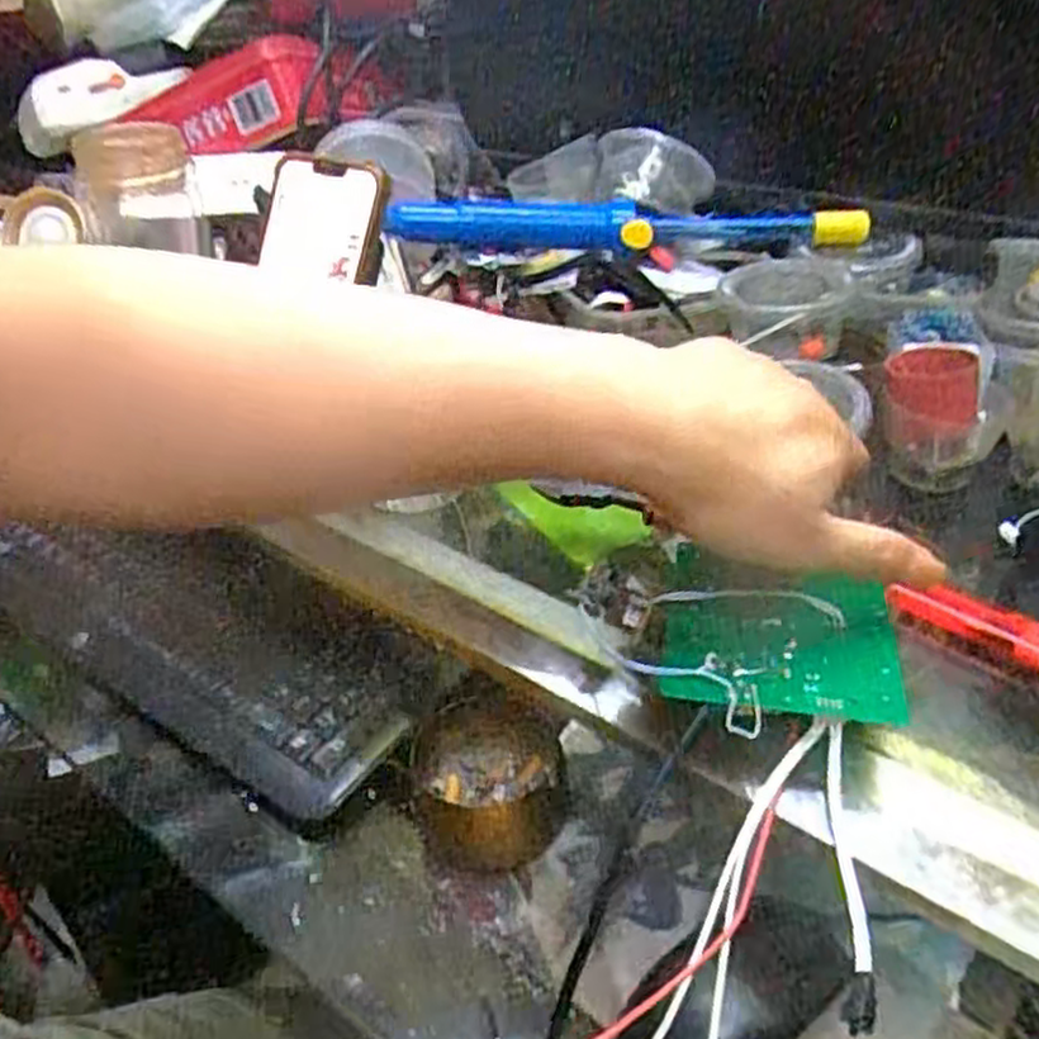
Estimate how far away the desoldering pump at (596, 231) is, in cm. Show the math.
Edge pixels: (381, 222), (869, 231)
Actual size ≈ 30.5 cm
Apparent size = sqrt((869 - 381)^2 + (231 - 222)^2) = 488 px
Focal length ≈ 950 px
Depth = focal length * actual size / apparent size = 950 * 30.5 / 488 = 59.4 cm
